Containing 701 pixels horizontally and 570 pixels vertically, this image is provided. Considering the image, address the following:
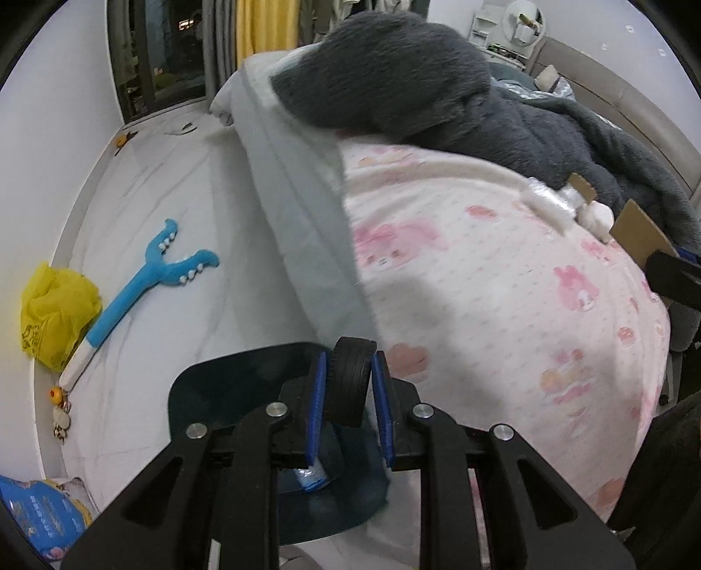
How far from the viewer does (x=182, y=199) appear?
0.827 meters

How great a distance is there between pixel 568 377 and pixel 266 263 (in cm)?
69.3

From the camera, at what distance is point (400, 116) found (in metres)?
0.216

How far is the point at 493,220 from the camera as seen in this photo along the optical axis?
0.652 feet

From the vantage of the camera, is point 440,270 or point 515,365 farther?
point 440,270

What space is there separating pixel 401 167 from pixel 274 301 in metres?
0.504

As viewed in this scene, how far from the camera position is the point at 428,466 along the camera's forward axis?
0.189 ft

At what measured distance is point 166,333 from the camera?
0.557 metres

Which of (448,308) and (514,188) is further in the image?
(514,188)

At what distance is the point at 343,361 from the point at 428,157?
197 millimetres

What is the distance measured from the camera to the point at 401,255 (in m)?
0.185

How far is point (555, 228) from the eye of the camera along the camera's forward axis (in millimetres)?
222

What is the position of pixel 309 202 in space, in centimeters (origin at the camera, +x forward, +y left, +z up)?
(28.8, 4.3, 9.8)

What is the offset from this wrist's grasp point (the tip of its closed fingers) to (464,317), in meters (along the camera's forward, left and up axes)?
(0.024, -0.071, 0.018)

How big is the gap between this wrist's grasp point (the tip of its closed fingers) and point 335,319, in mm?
138

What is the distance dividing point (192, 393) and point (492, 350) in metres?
0.323

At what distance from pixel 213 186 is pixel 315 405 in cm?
102.5

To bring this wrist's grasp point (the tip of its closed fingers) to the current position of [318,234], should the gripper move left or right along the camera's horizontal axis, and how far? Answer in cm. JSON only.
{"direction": "left", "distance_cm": 3.1}

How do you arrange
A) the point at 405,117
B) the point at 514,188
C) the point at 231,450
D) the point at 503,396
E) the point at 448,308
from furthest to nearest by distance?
the point at 514,188, the point at 405,117, the point at 448,308, the point at 503,396, the point at 231,450

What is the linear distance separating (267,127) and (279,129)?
3.19 inches

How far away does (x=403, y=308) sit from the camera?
0.585 feet

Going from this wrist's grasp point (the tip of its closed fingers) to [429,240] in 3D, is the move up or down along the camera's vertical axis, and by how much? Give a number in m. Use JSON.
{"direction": "up", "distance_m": 0.070}

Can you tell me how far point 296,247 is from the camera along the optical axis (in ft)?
1.091

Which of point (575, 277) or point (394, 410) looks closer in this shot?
point (394, 410)

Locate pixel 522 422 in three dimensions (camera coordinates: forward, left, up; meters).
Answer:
(0.120, -0.102, -0.077)

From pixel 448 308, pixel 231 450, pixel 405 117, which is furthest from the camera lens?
pixel 405 117

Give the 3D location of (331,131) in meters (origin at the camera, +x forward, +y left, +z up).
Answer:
(0.275, 0.019, 0.185)
